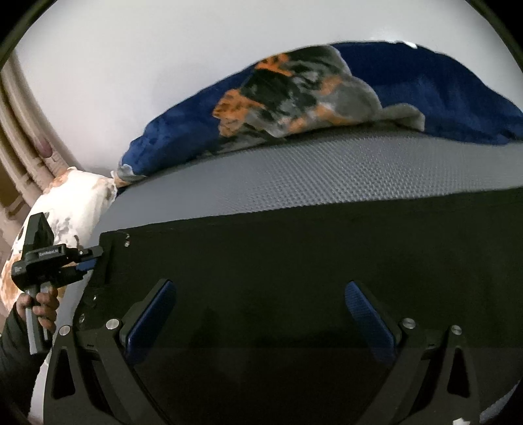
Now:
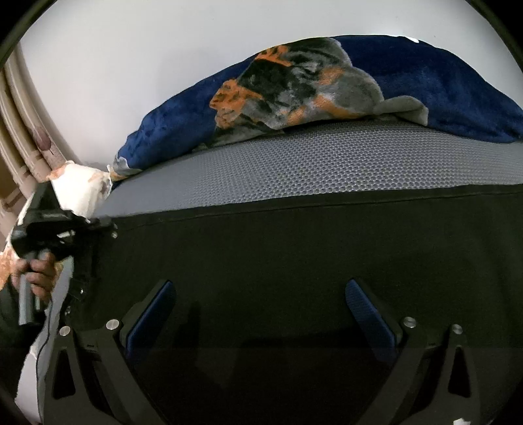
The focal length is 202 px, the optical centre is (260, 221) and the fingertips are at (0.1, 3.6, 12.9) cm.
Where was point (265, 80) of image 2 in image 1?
[266, 89]
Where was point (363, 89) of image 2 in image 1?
[362, 98]
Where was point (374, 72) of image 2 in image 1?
[373, 82]
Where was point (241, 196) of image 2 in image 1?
[247, 205]
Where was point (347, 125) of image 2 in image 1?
[346, 132]
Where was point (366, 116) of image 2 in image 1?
[365, 123]
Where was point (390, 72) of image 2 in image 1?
[387, 81]
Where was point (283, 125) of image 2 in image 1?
[285, 134]
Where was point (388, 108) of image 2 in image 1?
[386, 115]
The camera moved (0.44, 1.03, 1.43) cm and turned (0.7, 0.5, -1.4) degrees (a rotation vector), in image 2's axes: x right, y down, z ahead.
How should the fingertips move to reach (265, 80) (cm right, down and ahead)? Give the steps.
Same point in image 1: (266, 89)
Lens distortion: too large to triangulate
Estimated depth ≈ 20.9 cm
Right of the camera ≈ 0.6 cm
Down from the camera ≈ -17.7 cm
Offset = (right, down, depth) − fingertips = (0.6, -17.7, 20.9) − (0.1, 3.6, 12.9) = (0.5, -21.3, 8.0) cm
Is that point where the fingertips would close? no
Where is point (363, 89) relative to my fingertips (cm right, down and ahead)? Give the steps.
Same point in image 1: (362, 98)
Lens distortion: too large to triangulate
Estimated depth ≈ 16.6 cm
Right of the camera ≈ 11.4 cm
Down from the camera ≈ -14.6 cm
Offset = (right, down, depth) − fingertips = (11.4, -14.6, 16.6) − (0.1, 3.6, 12.9) = (11.3, -18.2, 3.7) cm
Is that point where the fingertips would close? no
